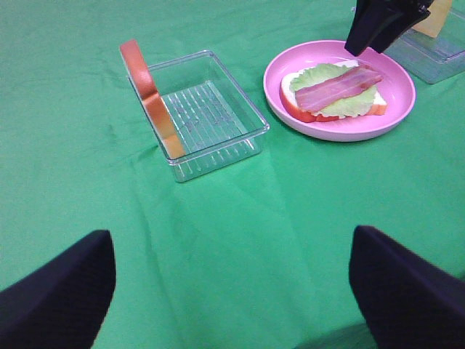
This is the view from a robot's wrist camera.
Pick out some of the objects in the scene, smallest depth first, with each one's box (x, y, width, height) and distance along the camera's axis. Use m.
- bacon slice: [295, 65, 88, 48]; 0.494 m
- green lettuce leaf: [290, 63, 87, 54]; 0.494 m
- clear plastic container: [145, 50, 125, 132]; 0.508 m
- bread slice: [280, 60, 107, 63]; 0.510 m
- pink plate: [264, 40, 152, 102]; 0.525 m
- clear plastic container: [385, 9, 80, 75]; 0.540 m
- beige block: [413, 0, 40, 38]; 0.634 m

